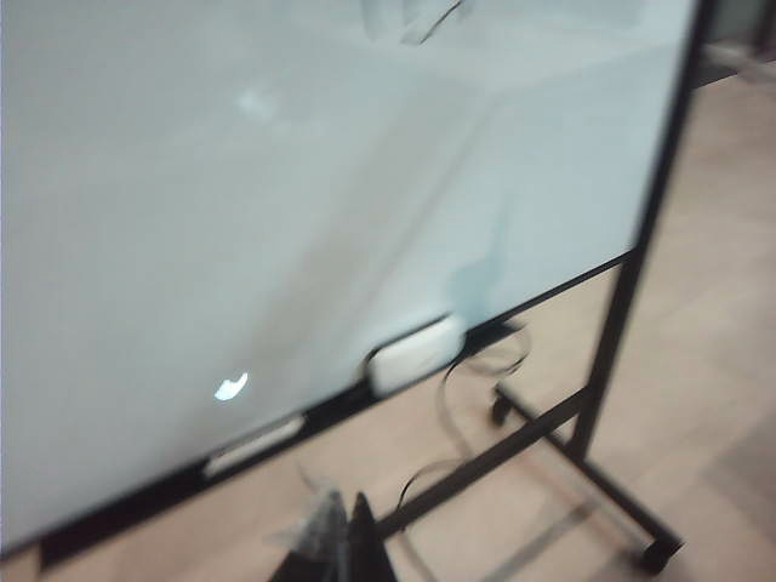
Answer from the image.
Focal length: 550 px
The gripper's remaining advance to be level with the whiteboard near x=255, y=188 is 377 mm.
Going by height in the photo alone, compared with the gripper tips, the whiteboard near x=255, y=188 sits higher.
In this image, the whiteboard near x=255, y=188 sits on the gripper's left.
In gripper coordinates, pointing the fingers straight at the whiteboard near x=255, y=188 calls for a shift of 114 mm left and 67 mm down.
